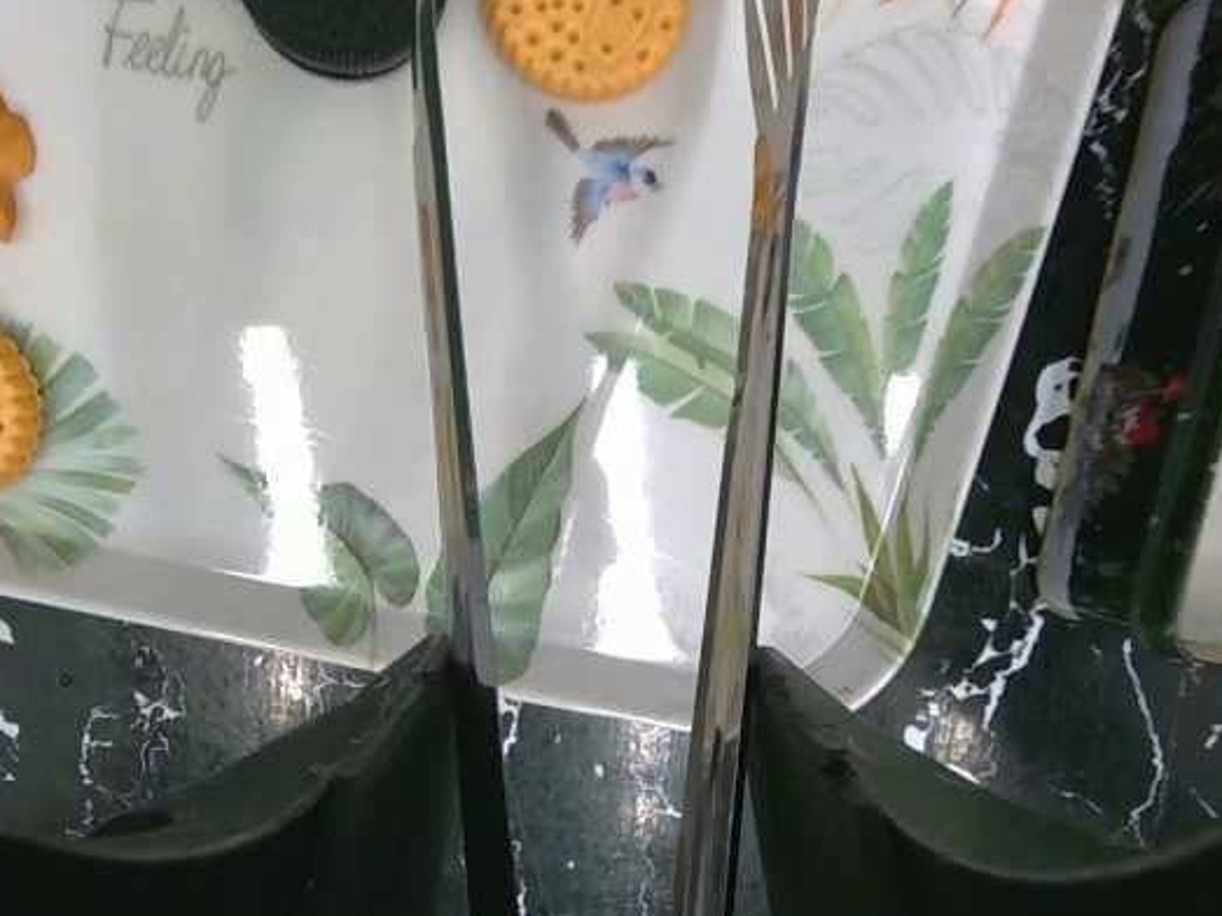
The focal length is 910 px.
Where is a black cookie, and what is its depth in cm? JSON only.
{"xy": [339, 24], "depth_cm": 19.5}
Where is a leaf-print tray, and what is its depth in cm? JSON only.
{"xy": [204, 281], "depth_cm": 21.2}
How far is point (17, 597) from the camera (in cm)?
20.8
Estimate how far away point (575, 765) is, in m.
0.257
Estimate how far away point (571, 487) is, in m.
0.235
